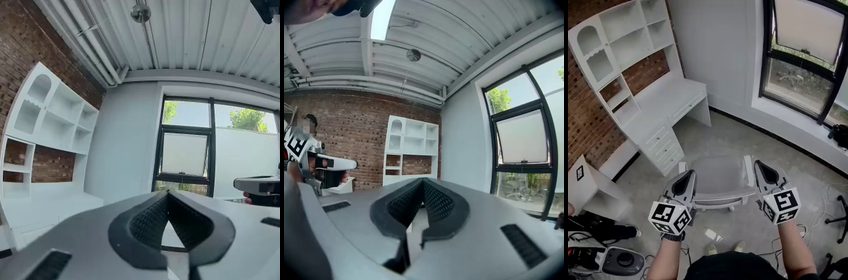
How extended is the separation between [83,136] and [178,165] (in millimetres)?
1563

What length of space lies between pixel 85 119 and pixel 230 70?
8.408 ft

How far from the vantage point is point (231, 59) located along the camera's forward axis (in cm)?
96.5

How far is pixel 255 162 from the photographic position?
1.09 meters

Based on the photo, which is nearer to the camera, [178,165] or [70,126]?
[70,126]

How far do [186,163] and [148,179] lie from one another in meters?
0.71

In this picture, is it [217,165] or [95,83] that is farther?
[95,83]

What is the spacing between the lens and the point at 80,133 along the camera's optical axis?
60.76 inches

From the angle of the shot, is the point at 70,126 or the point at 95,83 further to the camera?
the point at 95,83

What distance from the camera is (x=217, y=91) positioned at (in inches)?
54.50

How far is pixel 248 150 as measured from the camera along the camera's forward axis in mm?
1180

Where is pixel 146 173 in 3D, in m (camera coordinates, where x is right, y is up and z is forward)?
(0.078, -0.467, 1.439)

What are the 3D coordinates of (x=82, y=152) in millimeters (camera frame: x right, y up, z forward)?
(-762, -164, 1352)

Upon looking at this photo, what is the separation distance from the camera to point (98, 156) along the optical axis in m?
1.78

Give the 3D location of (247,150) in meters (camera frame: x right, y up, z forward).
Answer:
(1.797, -0.203, 1.191)

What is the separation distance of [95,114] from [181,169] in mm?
1634

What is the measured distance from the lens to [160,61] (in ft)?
5.04

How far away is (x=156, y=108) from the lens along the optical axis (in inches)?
64.20

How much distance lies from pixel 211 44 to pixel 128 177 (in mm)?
2325

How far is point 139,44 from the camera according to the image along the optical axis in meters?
1.31

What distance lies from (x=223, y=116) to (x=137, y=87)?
5.682 feet
